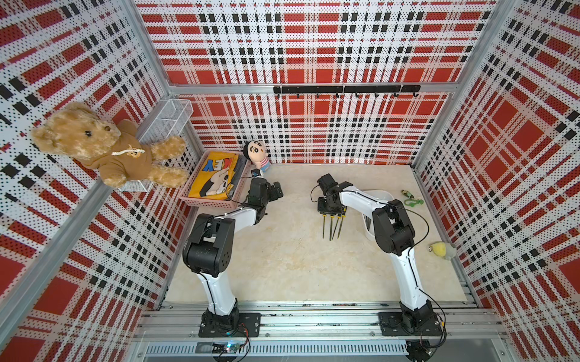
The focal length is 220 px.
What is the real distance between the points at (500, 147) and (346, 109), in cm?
58.9
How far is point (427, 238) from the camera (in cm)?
58.8
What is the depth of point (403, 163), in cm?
126.4
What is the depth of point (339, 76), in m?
0.899
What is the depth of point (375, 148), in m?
1.220
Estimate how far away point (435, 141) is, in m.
1.104
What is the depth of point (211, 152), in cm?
119.2
